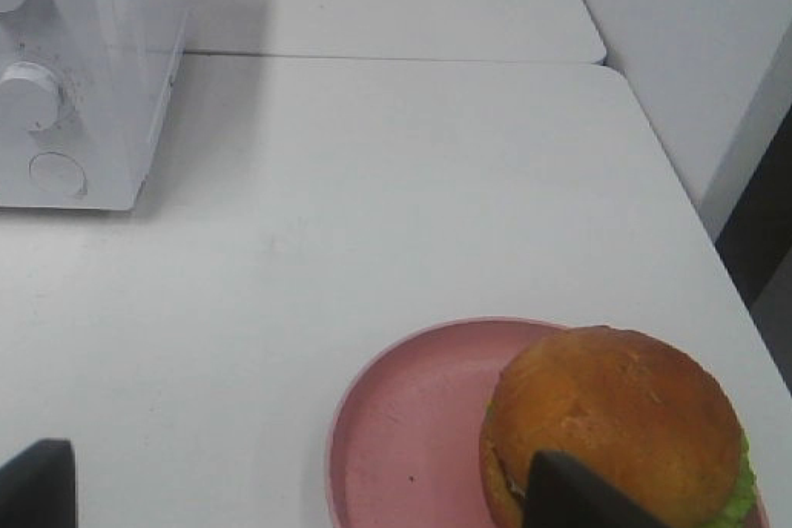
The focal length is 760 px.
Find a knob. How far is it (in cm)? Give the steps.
Position in the image: (26, 89)
Edge pixels: (19, 126), (39, 64)
Size in pixels = sqrt((39 - 19)^2 + (126 - 64)^2) = 65 px
Actual size: about 3.8 cm
Depth = focal length * actual size / size in pixels = 760 * 3.8 / 65 = 44.4 cm
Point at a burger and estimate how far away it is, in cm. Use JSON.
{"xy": [610, 396], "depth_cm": 31.0}
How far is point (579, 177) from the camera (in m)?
0.574
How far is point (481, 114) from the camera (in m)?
0.629
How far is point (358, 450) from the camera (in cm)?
39.6
